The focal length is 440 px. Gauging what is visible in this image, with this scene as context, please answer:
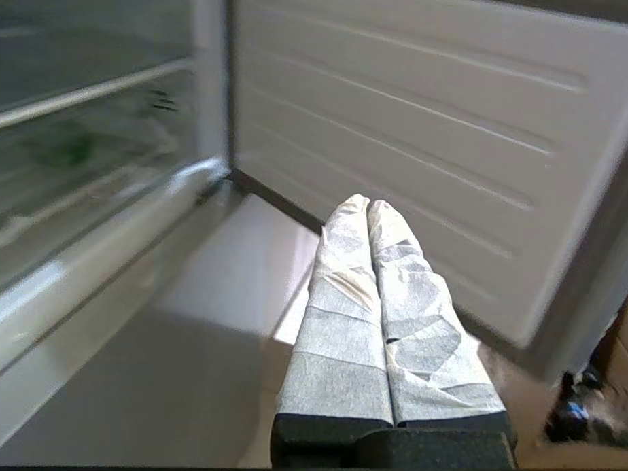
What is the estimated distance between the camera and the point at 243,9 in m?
0.625

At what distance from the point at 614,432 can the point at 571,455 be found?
0.461 ft

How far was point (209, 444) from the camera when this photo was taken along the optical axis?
785 mm

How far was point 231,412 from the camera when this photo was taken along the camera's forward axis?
0.852 m

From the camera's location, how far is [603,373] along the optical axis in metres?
0.956

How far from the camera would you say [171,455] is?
669 millimetres

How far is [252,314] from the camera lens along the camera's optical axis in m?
0.872

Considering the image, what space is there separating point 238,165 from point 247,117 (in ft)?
0.283

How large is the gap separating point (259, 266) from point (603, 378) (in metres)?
0.782

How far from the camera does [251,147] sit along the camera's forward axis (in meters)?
0.698

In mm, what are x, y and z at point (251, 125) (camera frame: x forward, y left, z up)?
(677, 94, 166)

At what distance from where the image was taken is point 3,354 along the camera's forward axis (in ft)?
1.408

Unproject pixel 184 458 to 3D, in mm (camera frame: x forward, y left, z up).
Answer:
(703, 203, -349)

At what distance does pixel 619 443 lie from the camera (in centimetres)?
85.0

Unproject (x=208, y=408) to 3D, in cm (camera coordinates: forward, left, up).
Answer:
(75.8, 17.8, -29.1)
